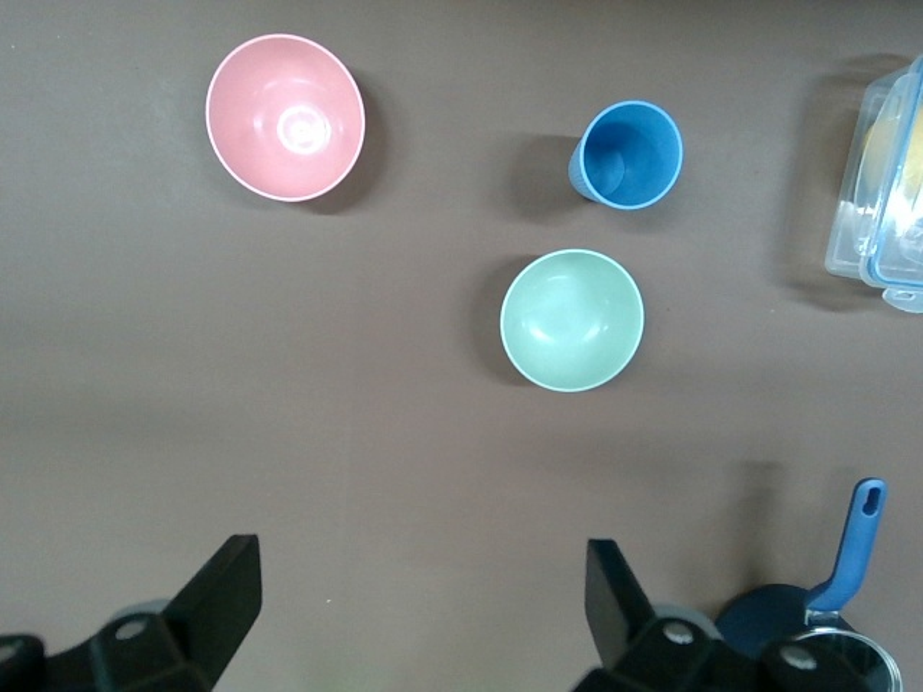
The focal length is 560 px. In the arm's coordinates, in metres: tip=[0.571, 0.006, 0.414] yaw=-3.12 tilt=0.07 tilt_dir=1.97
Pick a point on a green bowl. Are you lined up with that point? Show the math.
Green bowl: at (571, 316)
Where the gripper would land: (440, 334)
Error right in the picture ≈ 0.134 m
Error up in the picture ≈ 0.018 m
Picture right, in the arm's axes = (cos(yaw), sin(yaw)) = (cos(-3.12), sin(-3.12)) = (-1.000, -0.022)
Picture up, in the arm's axes = (-sin(yaw), cos(yaw)) = (0.022, -1.000)
Move = error right × picture right + error up × picture up = 0.134 × (-1.000, -0.022) + 0.018 × (0.022, -1.000) = (-0.134, -0.021) m
Target = tip + move = (0.571, 0.006) + (-0.134, -0.021) = (0.437, -0.015) m
Length of the move = √((-0.134)² + (-0.021)²) = 0.136 m
Lined up (within 0.02 m)? 0.136 ≥ 0.02, so no
